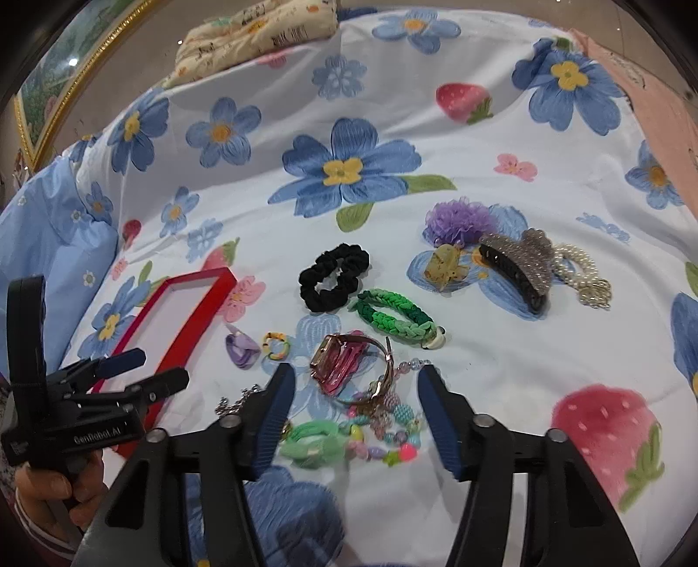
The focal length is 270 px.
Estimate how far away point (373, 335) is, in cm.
23.7
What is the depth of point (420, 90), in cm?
40.3
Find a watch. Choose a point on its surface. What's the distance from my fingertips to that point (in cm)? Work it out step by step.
Where the fingertips would meet: pixel (356, 373), depth ≈ 12.9 cm
Watch: pixel (325, 355), depth ≈ 21.5 cm
Ahead = object depth - fingertip depth = 21.5 - 12.9 = 8.6 cm
Right of the fingertips ≈ -2.5 cm
Down from the fingertips ≈ 0.9 cm
Straight-line distance = √(ahead² + right² + down²) = √(8.6² + (-2.5)² + 0.9²) = 9.0 cm
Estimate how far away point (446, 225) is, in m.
0.284
